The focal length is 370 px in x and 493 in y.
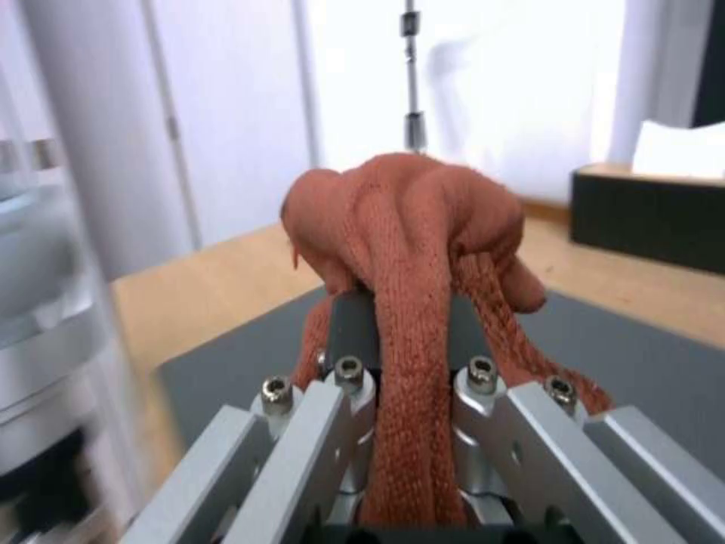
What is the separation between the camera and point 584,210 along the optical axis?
1.860 ft

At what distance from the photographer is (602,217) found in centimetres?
54.7

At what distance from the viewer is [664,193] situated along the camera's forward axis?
482 mm

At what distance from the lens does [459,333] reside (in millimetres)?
108

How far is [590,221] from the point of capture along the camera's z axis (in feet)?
1.84

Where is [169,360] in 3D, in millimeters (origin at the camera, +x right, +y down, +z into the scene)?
(-238, 80, 451)

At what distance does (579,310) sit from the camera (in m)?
0.43

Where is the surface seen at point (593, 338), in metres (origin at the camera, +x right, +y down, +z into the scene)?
(0.241, 0.050, 0.379)

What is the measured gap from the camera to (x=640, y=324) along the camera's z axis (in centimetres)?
38.6

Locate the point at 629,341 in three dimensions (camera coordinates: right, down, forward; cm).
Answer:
(26.9, 5.1, 36.6)

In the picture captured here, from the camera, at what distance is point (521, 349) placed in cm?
13.9

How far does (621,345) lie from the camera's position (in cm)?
36.1
